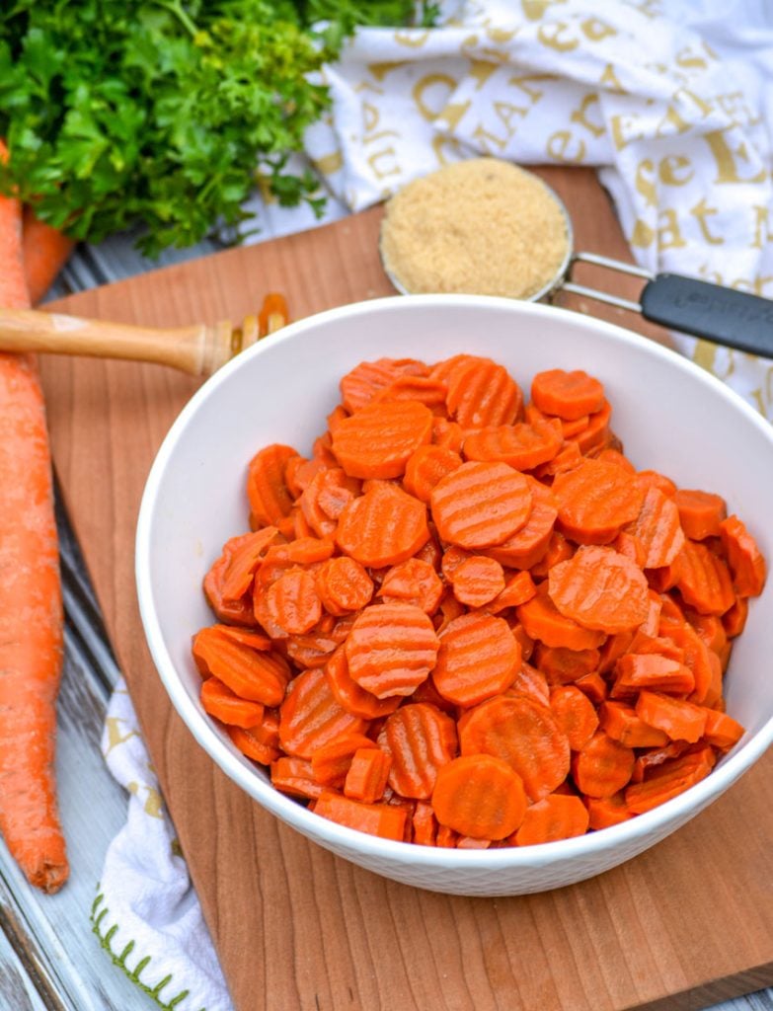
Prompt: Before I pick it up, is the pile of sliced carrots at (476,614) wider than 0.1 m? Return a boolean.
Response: True

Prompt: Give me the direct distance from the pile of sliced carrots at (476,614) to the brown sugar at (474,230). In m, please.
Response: 0.193 m.

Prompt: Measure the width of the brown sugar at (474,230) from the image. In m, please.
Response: 0.068 m.

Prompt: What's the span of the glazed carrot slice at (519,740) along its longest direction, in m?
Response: 0.030 m.

